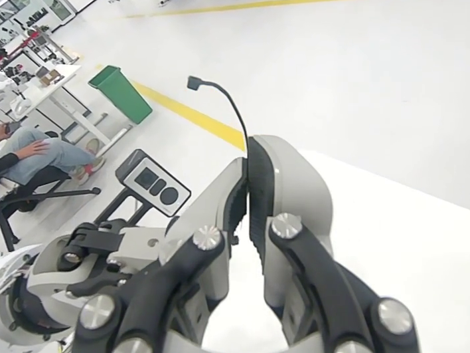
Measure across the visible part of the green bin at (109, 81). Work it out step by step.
Physical size ≈ 49.5 cm
Edges: (100, 72), (145, 117)
Size in pixels = √((145 - 100)² + (117 - 72)²) = 64 px
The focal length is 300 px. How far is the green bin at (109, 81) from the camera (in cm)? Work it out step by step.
Distance from the camera = focal length · physical size / size in pixels = 300 · 49.5 / 64 = 232.0 cm
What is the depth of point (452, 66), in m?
1.378
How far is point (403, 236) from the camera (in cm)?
36.5
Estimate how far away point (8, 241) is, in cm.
187.5
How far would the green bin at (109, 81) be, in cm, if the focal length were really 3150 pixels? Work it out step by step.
Distance from the camera = focal length · physical size / size in pixels = 3150 · 49.5 / 64 = 2436.3 cm
